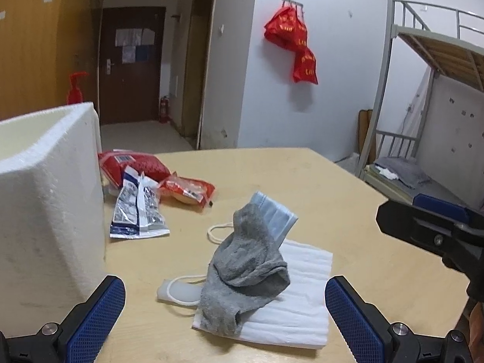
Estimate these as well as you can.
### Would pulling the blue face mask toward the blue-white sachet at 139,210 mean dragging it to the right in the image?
no

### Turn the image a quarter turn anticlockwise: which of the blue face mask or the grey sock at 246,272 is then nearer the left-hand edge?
the blue face mask

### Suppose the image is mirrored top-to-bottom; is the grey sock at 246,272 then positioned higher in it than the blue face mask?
yes

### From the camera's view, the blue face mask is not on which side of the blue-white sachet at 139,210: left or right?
left

